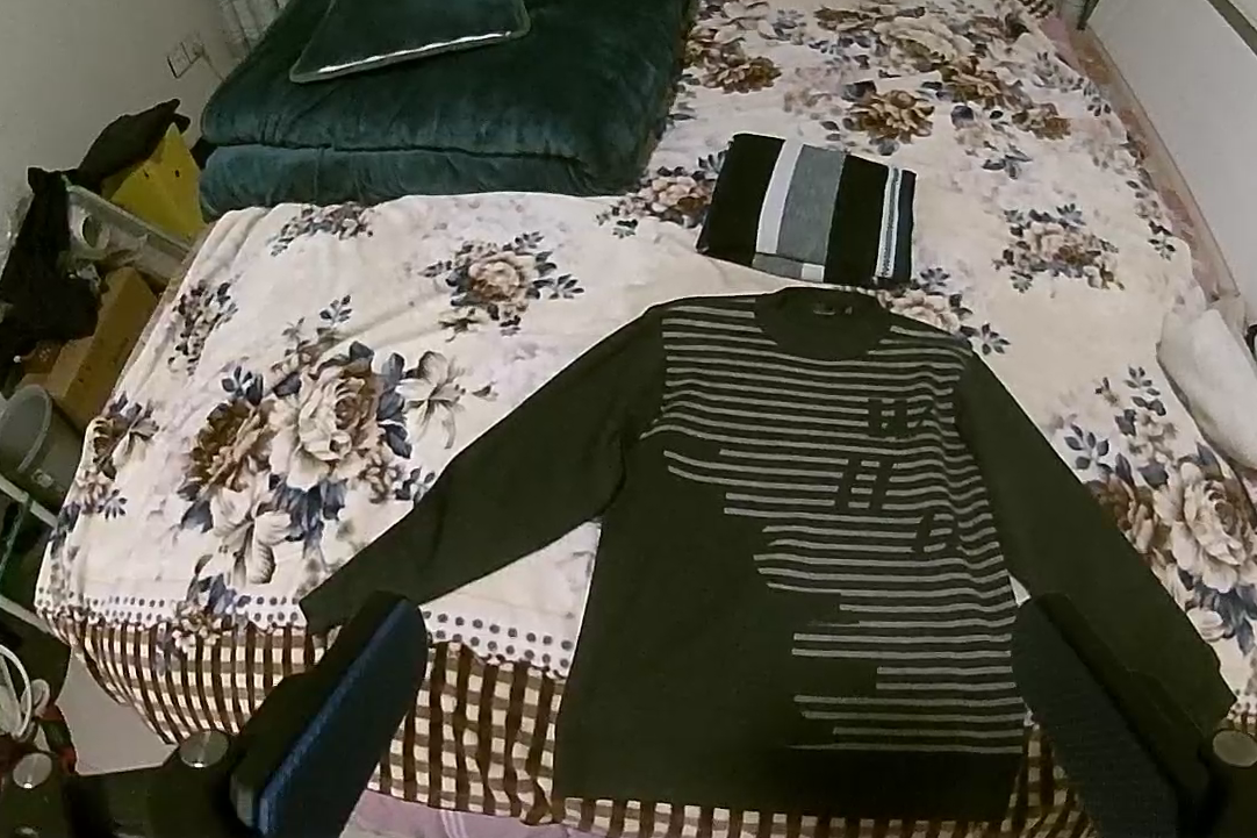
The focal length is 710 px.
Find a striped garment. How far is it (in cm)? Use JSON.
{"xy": [791, 209], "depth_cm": 95.9}
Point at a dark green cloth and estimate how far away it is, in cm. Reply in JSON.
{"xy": [566, 105], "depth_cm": 95.0}
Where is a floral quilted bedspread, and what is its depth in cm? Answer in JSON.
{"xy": [327, 357], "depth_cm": 84.8}
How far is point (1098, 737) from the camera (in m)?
0.08
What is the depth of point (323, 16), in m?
0.98
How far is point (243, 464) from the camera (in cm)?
75.5
